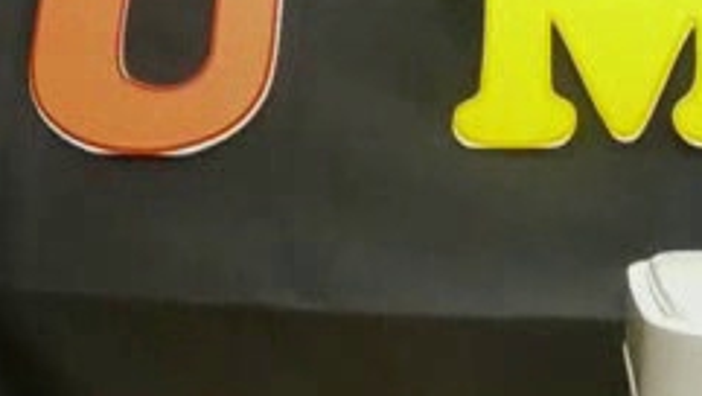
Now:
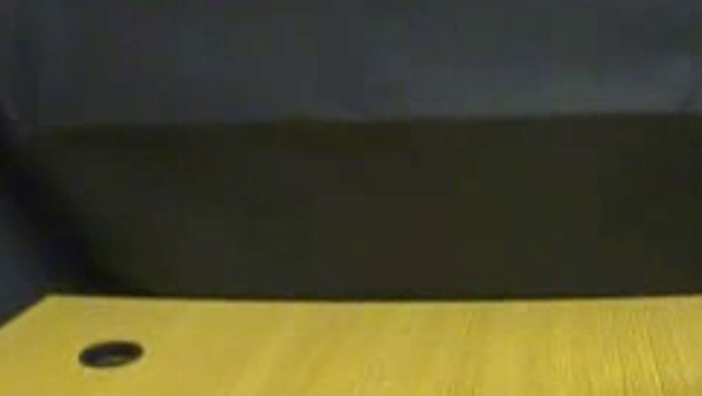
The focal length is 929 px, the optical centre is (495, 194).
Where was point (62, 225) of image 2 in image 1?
[30, 382]
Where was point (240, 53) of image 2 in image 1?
[206, 233]
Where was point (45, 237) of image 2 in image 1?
[13, 391]
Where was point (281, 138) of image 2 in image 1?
[240, 316]
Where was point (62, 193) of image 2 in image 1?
[32, 352]
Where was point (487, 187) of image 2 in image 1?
[434, 375]
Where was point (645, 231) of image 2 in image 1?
out of view
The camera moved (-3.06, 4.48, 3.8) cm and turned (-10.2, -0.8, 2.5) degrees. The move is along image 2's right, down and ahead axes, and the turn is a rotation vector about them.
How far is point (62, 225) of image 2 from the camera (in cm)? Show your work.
Same point in image 1: (30, 382)
Lens distortion: too large to triangulate
Estimated depth ≈ 81.0 cm
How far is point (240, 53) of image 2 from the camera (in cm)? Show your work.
Same point in image 1: (206, 233)
Lens distortion: too large to triangulate
Estimated depth ≈ 77.7 cm
